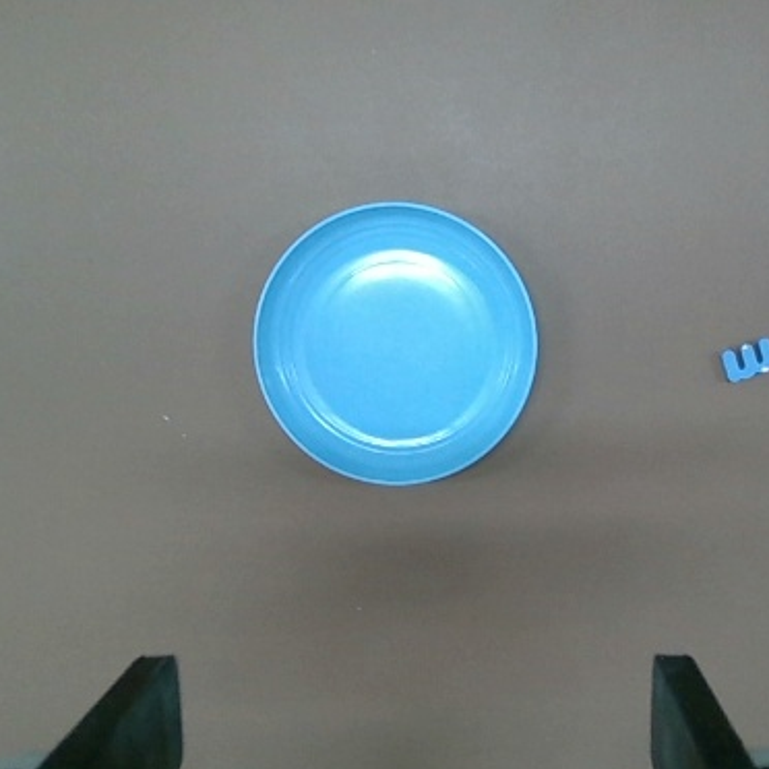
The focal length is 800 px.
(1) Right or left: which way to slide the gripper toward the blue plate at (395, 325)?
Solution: Left for the blue plate at (395, 325).
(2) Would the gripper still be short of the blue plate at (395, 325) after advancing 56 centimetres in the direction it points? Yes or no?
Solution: no
